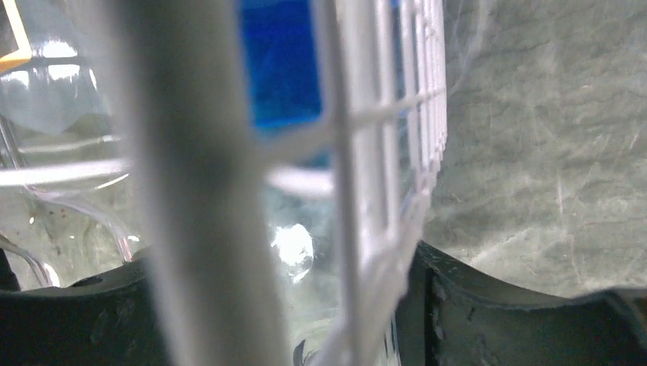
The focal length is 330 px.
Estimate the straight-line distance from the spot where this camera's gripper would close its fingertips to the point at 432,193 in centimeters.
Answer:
6.0

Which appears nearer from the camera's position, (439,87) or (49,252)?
(439,87)

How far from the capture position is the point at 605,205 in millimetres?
132

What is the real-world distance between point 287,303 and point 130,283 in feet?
0.467

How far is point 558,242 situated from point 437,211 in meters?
0.052

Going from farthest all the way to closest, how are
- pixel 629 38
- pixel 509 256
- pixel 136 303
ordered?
pixel 509 256 → pixel 629 38 → pixel 136 303

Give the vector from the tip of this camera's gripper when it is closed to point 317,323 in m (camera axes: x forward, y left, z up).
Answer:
(0.053, -0.003, -0.068)

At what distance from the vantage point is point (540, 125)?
13.2 centimetres

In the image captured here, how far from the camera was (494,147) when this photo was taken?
141mm

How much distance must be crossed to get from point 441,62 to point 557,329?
0.124 meters

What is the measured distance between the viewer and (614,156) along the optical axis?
126 millimetres

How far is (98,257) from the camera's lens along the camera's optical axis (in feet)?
0.740

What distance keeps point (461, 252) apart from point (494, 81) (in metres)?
0.079

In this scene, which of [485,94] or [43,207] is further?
[43,207]

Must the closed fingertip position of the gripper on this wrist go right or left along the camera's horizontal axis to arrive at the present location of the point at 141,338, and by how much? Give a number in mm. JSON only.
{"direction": "left", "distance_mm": 32}

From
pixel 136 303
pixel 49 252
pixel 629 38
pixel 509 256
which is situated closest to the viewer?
pixel 136 303

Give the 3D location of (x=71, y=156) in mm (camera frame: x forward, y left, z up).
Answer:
(214, 165, 19)

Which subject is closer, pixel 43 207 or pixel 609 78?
pixel 609 78

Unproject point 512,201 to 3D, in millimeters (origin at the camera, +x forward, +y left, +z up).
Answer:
(144, -84, -7)

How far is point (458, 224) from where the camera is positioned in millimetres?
155

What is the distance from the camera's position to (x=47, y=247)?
20.7 cm

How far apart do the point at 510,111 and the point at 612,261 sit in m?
0.076

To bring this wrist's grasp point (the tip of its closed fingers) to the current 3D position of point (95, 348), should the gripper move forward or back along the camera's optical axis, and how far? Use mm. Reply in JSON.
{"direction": "back", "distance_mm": 92}

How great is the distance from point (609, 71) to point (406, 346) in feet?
0.404

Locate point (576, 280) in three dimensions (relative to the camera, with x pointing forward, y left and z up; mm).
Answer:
(143, -112, -42)

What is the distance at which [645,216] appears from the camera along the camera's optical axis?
12.8 centimetres

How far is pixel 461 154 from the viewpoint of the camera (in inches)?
5.76
